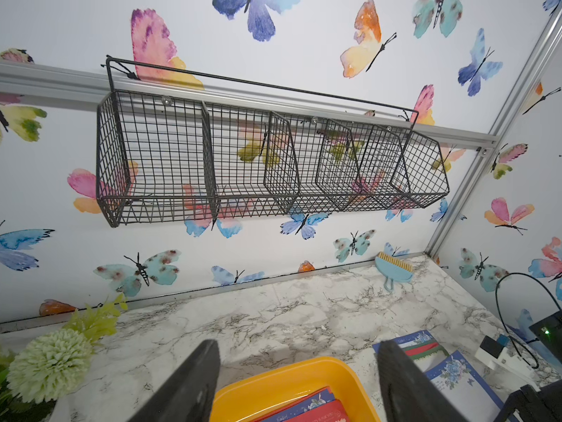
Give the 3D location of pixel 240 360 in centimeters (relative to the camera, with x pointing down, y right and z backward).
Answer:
(26.4, -7.4, -44.7)

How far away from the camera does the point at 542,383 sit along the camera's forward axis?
0.49 m

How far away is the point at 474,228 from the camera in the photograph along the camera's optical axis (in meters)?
0.73

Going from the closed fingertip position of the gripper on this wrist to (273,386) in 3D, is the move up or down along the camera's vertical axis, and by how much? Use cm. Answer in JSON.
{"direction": "down", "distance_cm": 21.1}

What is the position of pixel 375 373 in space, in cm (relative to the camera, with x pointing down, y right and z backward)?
(30.7, 19.2, -45.8)

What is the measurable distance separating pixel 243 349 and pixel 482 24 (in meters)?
0.80

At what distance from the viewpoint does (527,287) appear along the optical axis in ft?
2.02

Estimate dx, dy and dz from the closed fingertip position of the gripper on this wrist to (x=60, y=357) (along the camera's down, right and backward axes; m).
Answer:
(0.097, -0.246, -0.177)

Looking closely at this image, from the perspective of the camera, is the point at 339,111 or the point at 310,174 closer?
the point at 339,111

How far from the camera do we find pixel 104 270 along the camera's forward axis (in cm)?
46.1

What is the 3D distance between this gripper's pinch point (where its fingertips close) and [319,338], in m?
0.47

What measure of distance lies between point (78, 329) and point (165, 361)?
0.16m

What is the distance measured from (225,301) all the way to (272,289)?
4.58 inches

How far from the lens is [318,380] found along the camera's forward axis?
15.94 inches

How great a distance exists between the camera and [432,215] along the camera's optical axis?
768 mm

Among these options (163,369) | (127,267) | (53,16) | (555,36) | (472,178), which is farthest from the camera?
(472,178)

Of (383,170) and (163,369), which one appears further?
(383,170)

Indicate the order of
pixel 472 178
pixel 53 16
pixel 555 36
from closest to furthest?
pixel 53 16
pixel 555 36
pixel 472 178

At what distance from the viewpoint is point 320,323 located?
1.753ft

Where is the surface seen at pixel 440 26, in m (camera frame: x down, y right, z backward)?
(-0.338, 0.315, -0.449)

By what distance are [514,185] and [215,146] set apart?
806 millimetres

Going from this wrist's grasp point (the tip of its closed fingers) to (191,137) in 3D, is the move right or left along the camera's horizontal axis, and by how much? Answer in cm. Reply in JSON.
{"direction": "left", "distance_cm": 14.7}

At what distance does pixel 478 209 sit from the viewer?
71.7 centimetres

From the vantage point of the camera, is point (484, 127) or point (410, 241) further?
point (410, 241)

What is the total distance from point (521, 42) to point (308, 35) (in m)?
0.56

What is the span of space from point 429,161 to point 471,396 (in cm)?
50.4

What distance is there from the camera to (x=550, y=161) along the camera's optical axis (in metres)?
0.56
